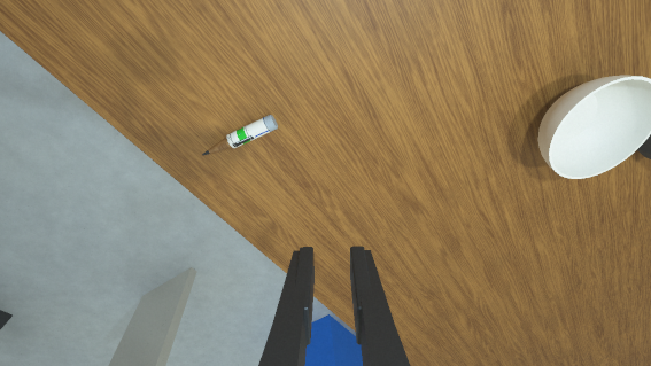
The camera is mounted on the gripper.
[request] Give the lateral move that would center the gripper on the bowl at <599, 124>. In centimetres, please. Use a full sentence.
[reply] Centering the tool tip on the bowl at <599, 124> calls for a sideways translation of 32.8 centimetres right.
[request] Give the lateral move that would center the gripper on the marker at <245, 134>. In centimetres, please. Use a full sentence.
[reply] Centering the tool tip on the marker at <245, 134> calls for a sideways translation of 8.8 centimetres left.
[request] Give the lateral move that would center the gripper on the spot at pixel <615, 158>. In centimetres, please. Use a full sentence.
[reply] Centering the tool tip on the spot at pixel <615, 158> calls for a sideways translation of 33.4 centimetres right.
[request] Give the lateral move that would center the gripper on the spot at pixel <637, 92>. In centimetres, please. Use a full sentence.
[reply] Centering the tool tip on the spot at pixel <637, 92> calls for a sideways translation of 32.9 centimetres right.
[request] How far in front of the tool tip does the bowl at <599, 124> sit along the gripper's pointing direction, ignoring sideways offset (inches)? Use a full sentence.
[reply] Projected onto the approach axis, the distance from the fingertips to the bowl at <599, 124> comes to 9.5 inches.
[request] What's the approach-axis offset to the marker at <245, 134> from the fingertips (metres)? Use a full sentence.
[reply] The remaining forward travel before the fingers are even with the marker at <245, 134> is 0.183 metres.
